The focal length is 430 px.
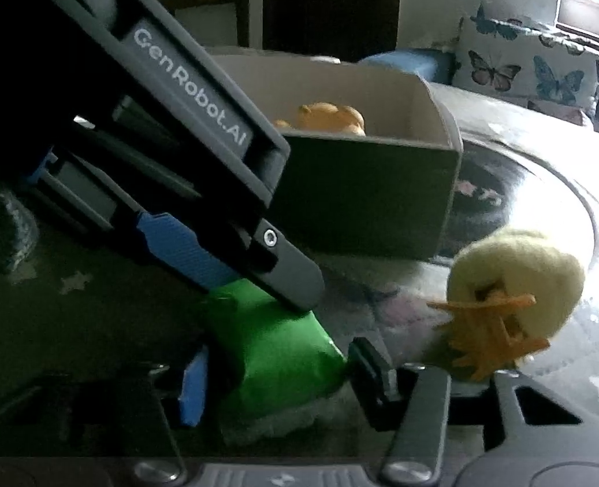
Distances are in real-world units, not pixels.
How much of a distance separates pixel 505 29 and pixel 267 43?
4.932 feet

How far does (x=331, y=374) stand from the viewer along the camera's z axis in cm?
13.1

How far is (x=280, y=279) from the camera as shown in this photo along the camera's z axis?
133 millimetres

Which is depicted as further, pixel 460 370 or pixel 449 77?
pixel 449 77

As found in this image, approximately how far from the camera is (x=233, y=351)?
4.94 inches

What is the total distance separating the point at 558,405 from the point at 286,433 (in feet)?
0.358

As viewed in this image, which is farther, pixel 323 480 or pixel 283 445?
pixel 283 445

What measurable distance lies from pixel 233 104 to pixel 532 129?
0.517 m

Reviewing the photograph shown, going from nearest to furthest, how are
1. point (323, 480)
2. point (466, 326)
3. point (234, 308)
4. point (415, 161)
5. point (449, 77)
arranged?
point (323, 480) → point (234, 308) → point (466, 326) → point (415, 161) → point (449, 77)

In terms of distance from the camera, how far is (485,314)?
0.527ft

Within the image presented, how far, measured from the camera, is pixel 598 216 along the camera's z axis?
0.313 metres

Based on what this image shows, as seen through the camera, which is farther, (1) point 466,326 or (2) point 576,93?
(2) point 576,93

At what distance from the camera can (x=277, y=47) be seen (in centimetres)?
248.1

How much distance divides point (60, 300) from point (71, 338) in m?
0.032

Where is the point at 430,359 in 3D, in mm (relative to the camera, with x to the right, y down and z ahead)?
(61, 54, 189)

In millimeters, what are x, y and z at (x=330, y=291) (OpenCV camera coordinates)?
(17, 25, 227)

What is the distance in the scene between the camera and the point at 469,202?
1.050ft

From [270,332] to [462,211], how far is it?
0.226 metres

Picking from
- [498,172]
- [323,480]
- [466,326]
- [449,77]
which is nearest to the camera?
[323,480]

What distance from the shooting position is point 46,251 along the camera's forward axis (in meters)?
0.241

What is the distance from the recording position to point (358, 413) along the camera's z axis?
164 mm

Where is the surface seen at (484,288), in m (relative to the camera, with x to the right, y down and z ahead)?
(0.078, 0.019, 0.169)
